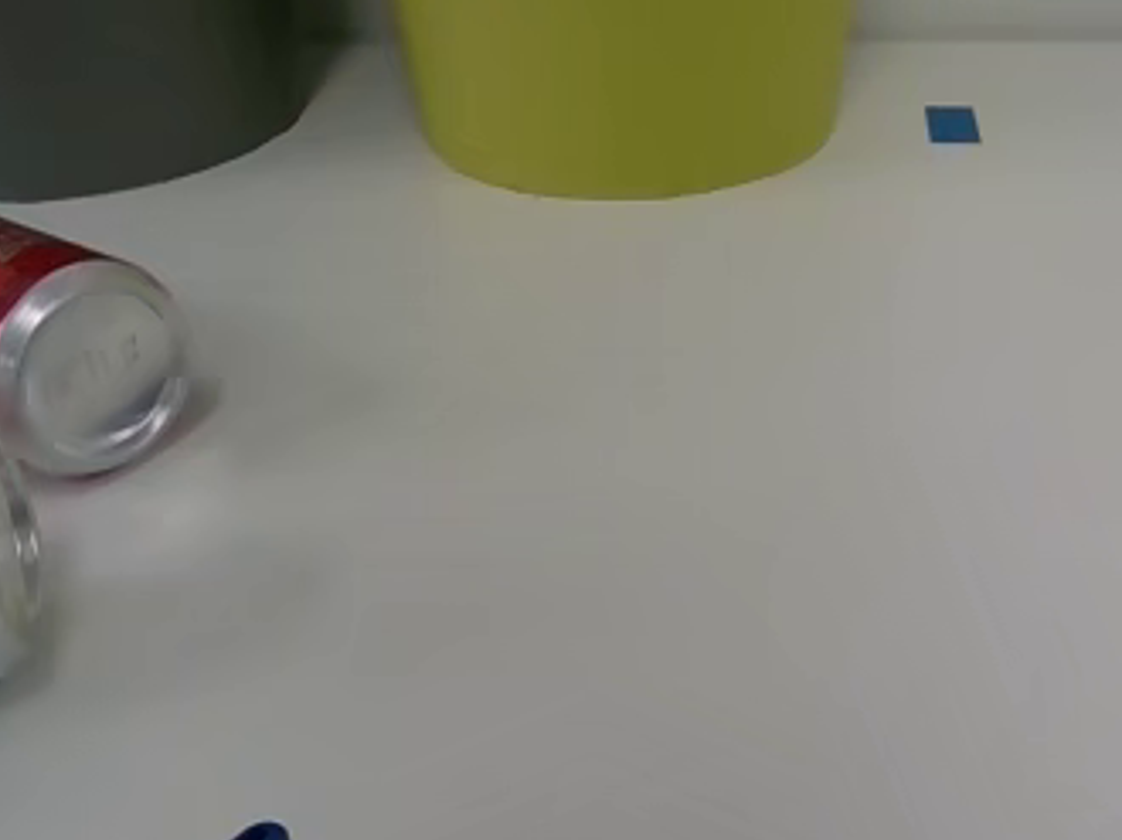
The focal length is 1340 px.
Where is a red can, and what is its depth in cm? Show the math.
Position in the image: (62, 358)
Edges: (14, 446), (84, 251)
Span in pixels = √((84 − 14)² + (446 − 251)²) = 207 px
Actual span ≈ 4.7 cm
Depth = focal length × actual span ÷ span in pixels = 1340 × 4.7 ÷ 207 = 30.4 cm
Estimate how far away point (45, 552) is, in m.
0.298
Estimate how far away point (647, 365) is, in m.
0.366
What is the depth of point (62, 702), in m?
0.261
